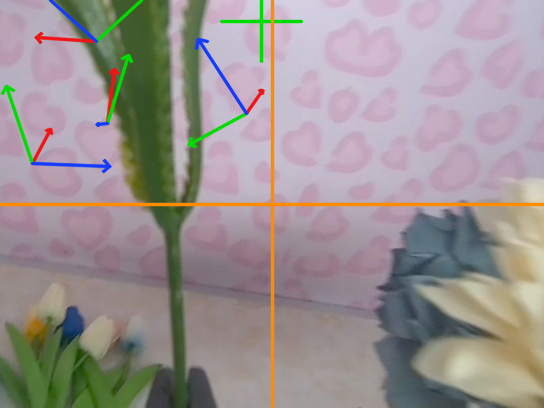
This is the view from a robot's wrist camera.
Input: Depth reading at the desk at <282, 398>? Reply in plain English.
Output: About 60.1 centimeters.
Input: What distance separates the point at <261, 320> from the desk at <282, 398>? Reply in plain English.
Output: Around 11.3 centimeters, point to point.
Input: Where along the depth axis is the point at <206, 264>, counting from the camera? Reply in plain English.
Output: 70.7 centimeters from the camera.
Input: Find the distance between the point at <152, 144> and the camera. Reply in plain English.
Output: Close to 7.6 centimeters.
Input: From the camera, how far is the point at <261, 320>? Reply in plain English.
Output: 68.9 centimeters.
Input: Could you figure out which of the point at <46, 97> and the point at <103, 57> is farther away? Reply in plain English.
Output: The point at <46, 97> is the farther one.
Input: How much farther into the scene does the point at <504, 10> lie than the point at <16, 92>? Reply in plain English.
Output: The point at <504, 10> is 10.8 centimeters farther back.
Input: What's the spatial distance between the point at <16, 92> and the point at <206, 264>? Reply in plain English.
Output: Somewhere around 36.4 centimeters.
